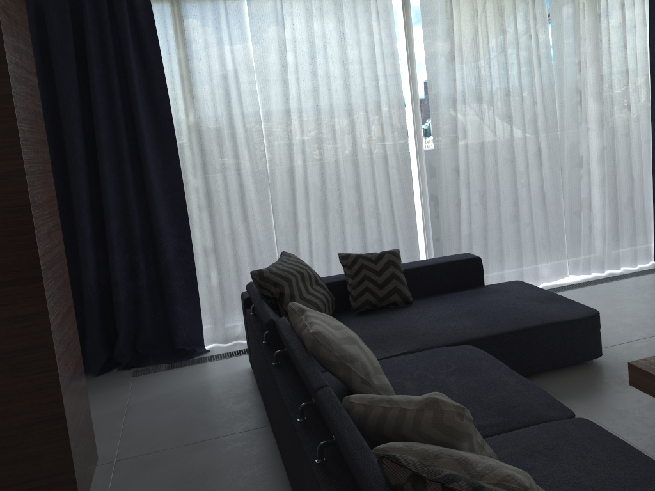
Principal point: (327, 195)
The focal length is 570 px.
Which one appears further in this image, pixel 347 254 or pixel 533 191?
pixel 533 191

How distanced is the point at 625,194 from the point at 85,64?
4373 mm

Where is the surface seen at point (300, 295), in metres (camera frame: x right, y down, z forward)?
(-0.15, 0.56, 3.12)

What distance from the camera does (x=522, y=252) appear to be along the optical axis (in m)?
4.58

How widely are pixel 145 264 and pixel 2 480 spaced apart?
1.79 meters

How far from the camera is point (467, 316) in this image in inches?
126

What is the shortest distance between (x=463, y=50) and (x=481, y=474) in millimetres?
3629

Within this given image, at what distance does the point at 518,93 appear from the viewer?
14.8 ft

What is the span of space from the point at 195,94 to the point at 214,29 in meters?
0.48

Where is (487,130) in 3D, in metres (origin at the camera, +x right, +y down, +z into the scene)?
(1.27, -0.52, 4.48)

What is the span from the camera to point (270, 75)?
13.3 ft

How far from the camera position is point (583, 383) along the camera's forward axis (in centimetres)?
295

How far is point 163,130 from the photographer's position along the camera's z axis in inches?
151

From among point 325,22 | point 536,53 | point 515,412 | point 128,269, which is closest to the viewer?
point 515,412

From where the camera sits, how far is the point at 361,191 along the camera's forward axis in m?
4.25

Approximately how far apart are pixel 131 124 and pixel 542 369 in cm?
296

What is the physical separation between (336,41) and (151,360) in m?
2.61

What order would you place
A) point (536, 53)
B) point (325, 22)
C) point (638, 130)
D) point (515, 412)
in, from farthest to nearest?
point (638, 130)
point (536, 53)
point (325, 22)
point (515, 412)

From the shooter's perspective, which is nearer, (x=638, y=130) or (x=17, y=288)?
(x=17, y=288)

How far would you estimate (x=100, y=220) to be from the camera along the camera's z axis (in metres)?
3.81

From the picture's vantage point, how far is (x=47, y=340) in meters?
2.21

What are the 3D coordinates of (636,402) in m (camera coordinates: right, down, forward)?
(1.48, 0.99, 2.70)

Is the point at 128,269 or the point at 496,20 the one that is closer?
the point at 128,269
